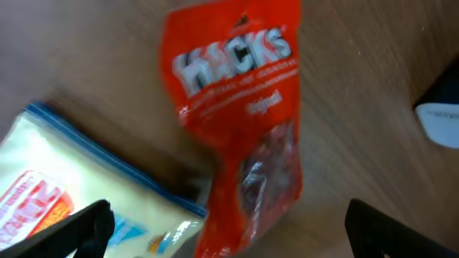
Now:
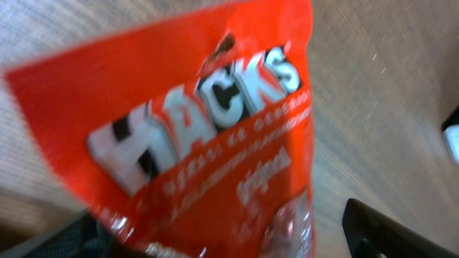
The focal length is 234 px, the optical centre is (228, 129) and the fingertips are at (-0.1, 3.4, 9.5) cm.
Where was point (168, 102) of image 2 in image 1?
[208, 50]
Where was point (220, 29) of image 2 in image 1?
[240, 11]
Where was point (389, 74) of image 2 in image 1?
[364, 56]
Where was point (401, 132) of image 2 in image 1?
[376, 107]
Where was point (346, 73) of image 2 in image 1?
[328, 52]
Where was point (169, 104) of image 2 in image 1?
[209, 51]
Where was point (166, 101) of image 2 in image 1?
[208, 49]
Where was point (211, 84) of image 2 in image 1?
[233, 45]
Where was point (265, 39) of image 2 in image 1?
[267, 21]
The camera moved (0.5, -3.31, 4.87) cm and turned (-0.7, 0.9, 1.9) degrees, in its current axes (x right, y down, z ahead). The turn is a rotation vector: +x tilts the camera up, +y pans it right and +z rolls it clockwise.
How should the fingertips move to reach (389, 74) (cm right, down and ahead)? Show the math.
Match in image 1: (364, 56)
Lens distortion: small
Without the rotation = (364, 56) rotated by (0.7, -0.9, -1.9) degrees = (357, 49)
Parallax in x = 357 - 389 = -32 px
Pixels from centre = 357 - 228 = 129 px
Depth = (focal length * move right - pixels from centre * move ahead) / parallax = (234 * 0.5 - 129 * 4.87) / (-32) = (117 - 628.23) / (-32) = -511.23 / (-32) = 16.0 cm
Right of the camera: about 11.2 cm
Down from the camera: about -3.9 cm
Offset = (right, down, depth) - fingertips = (11.2, -3.9, 16.0) - (-0.1, 3.4, 9.5) = (11.3, -7.3, 6.5) cm
Is that point where the fingertips would close? no
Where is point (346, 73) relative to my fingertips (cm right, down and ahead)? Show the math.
Match in image 1: (328, 52)
Lens distortion: small
Without the rotation = (328, 52) rotated by (0.7, -0.9, -1.9) degrees = (321, 46)
Parallax in y = 46 - 73 = -27 px
Pixels from centre = 46 - 129 = -83 px
Depth = (focal length * move down - pixels from centre * move ahead) / parallax = (234 * (-3.31) - (-83) * 4.87) / (-27) = (-774.54 - (-404.21)) / (-27) = -370.33 / (-27) = 13.7 cm
Right of the camera = (x - centre x) * depth / focal length = (346 - 228) * 13.7 / 234 = 6.9 cm
Down from the camera = (y - centre y) * depth / focal length = (73 - 129) * 13.7 / 234 = -3.3 cm
Offset = (right, down, depth) - fingertips = (6.9, -3.3, 13.7) - (-0.1, 3.4, 9.5) = (7.0, -6.7, 4.2) cm
Is that point where the fingertips would close? no
